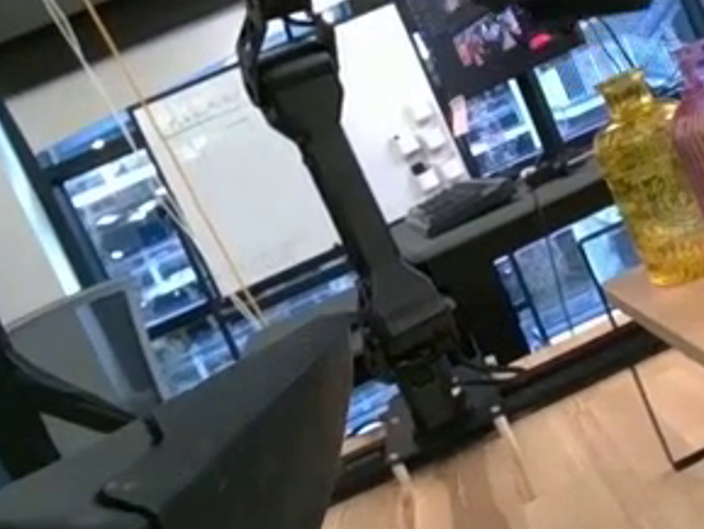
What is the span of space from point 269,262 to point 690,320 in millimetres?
3235

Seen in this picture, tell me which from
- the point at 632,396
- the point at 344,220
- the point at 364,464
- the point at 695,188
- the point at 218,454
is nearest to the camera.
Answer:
the point at 218,454

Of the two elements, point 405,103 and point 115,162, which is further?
point 115,162

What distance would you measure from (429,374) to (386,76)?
278.9 centimetres

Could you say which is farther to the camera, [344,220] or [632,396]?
[344,220]

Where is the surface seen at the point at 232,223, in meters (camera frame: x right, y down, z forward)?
(-0.496, -0.185, 3.583)

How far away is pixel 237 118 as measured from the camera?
138.85 inches

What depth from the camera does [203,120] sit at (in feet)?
11.647

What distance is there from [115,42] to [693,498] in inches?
141.15

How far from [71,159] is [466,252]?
295.0cm

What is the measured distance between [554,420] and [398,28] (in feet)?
9.540

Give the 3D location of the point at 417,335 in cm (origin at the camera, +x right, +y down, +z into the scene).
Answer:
(6.6, 6.8, 77.1)

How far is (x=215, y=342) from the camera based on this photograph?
3.681 meters

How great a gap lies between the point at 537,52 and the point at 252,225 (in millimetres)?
2414

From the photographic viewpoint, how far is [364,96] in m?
3.451

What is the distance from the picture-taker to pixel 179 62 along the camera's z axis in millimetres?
3652

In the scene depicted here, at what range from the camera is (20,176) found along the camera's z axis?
3739 mm

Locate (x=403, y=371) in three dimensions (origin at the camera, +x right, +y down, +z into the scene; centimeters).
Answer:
(5.3, 10.5, 79.1)

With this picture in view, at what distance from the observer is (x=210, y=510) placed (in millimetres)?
71

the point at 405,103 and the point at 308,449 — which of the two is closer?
the point at 308,449

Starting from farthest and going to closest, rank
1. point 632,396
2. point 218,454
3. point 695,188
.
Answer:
point 632,396 > point 695,188 > point 218,454

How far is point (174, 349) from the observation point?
3713 millimetres

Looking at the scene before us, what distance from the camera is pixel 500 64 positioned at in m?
1.407
